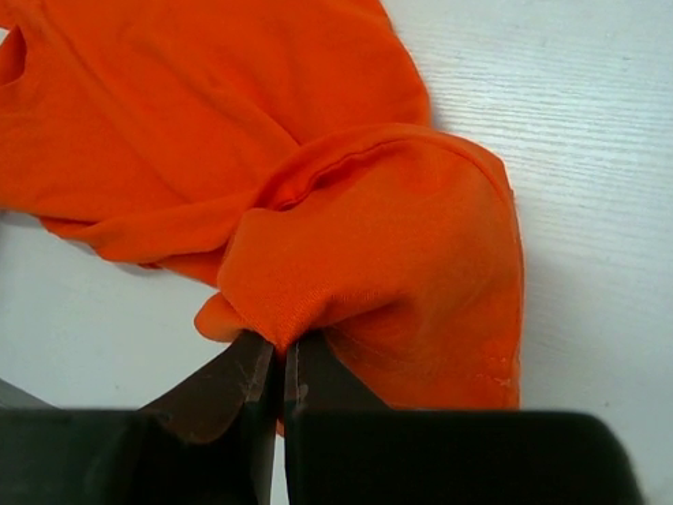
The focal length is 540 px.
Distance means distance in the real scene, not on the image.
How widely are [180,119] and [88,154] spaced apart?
0.273ft

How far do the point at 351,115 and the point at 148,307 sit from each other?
0.651 ft

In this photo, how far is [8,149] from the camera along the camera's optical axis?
0.403 m

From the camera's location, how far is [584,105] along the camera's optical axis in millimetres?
288

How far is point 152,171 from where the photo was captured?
0.364m

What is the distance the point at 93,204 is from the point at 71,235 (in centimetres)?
2.9

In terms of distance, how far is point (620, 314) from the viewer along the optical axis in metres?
0.275

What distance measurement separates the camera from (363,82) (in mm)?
323

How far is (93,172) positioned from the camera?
38.0cm

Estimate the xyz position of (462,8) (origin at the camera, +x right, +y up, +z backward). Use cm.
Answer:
(7.2, 14.1, -31.5)

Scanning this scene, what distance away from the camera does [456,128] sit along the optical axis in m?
0.311

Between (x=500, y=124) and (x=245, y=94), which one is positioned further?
(x=245, y=94)

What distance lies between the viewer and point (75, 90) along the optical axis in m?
0.391

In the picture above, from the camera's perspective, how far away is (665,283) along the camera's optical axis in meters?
0.269

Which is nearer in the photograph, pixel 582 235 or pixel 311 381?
pixel 311 381

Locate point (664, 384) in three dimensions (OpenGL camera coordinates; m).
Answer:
(0.160, -0.065, -0.267)

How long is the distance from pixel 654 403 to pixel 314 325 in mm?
224

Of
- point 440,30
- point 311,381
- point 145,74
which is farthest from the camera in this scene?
point 145,74

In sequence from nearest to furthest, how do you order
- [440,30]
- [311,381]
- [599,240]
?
[311,381] → [599,240] → [440,30]

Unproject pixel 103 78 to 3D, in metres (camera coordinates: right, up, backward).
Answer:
(-0.166, 0.124, -0.374)

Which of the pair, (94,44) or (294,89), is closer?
(294,89)

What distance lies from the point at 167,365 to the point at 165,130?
0.163 metres

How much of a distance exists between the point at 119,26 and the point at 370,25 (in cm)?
19.0
